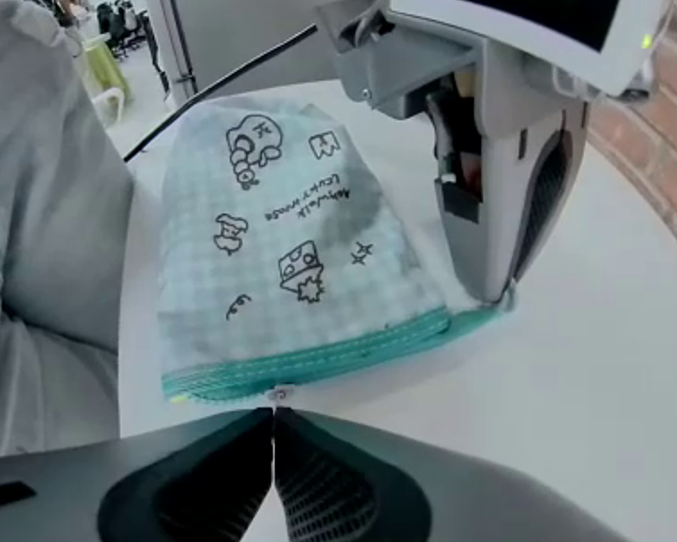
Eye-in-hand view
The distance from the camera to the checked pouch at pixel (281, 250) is 0.140 metres.
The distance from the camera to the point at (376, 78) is 0.089 metres.
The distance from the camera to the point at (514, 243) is 0.121 metres.
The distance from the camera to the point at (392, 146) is 0.246 metres.
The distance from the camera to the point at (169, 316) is 0.115 metres.
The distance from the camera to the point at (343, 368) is 0.120 metres.
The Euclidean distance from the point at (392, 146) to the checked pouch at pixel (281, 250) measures 0.171 metres.
